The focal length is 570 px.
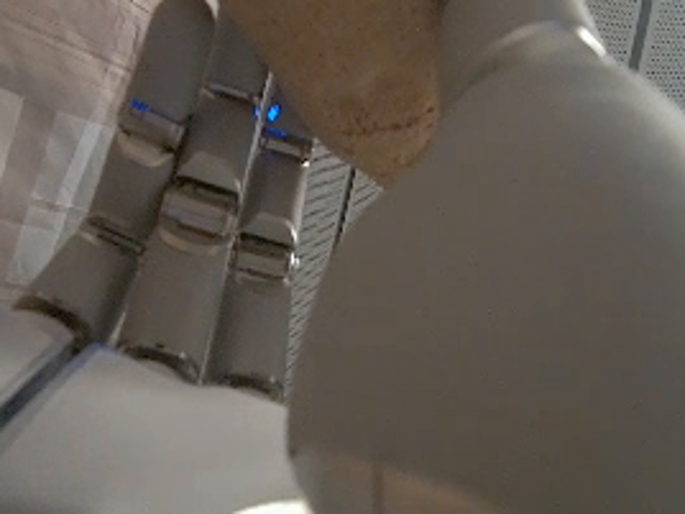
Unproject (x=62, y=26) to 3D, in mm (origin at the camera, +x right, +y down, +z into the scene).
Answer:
(-255, -193, 491)

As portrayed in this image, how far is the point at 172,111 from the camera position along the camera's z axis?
0.387 ft

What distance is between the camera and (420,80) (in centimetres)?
11.4

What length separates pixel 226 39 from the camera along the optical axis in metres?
0.126

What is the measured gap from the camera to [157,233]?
11.3cm

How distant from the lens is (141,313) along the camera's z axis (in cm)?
10.6

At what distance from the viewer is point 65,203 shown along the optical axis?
547 millimetres

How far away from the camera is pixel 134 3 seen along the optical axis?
530 mm

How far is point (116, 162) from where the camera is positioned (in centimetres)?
11.4

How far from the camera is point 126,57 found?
538mm
